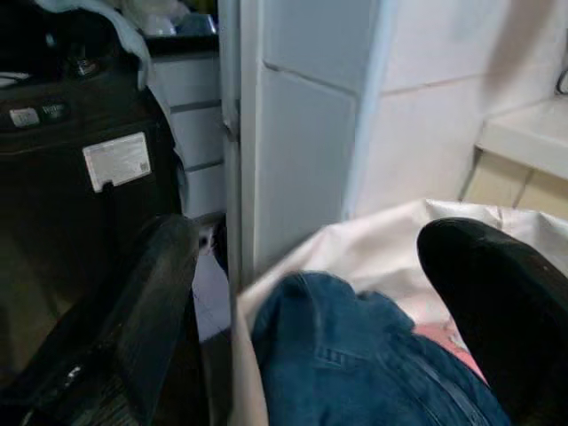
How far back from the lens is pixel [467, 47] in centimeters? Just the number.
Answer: 31.6
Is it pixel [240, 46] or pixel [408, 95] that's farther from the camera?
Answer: pixel [240, 46]
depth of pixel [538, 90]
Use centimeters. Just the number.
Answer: 43.6
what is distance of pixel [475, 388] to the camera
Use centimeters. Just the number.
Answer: 28.7
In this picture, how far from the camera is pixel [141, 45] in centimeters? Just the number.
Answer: 34.8
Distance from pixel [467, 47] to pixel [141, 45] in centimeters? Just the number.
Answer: 30.2
